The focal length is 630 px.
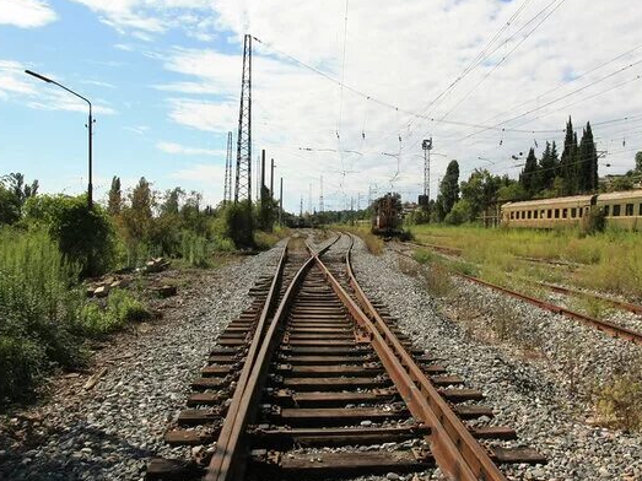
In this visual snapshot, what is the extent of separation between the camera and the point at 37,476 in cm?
386

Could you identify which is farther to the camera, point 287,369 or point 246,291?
point 246,291

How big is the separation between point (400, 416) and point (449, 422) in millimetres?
750

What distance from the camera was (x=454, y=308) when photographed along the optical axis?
425 inches

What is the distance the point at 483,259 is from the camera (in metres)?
20.4

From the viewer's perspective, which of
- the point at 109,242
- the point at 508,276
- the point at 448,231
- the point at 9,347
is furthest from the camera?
the point at 448,231

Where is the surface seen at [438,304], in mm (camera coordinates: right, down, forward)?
(2167, 1178, 11314)

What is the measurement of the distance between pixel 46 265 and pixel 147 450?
5.07 meters

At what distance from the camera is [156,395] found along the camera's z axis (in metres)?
5.54

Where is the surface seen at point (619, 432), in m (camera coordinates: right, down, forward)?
(2.28, 1.46, 4.65)

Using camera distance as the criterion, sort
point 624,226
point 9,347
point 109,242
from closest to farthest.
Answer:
1. point 9,347
2. point 109,242
3. point 624,226

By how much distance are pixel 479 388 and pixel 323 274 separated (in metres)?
10.4

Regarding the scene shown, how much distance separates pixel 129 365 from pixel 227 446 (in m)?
3.46

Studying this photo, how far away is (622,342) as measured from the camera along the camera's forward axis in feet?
25.9

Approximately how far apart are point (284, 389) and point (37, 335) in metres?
3.10

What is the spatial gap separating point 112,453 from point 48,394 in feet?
6.60

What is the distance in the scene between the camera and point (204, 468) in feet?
12.3

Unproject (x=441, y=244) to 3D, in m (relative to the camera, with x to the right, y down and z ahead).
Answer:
(6.47, 0.23, 33.07)

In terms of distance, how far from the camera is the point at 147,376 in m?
6.32

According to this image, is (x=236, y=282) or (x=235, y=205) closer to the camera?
(x=236, y=282)

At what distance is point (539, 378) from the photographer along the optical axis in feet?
20.8

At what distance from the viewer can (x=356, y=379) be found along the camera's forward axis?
590 cm
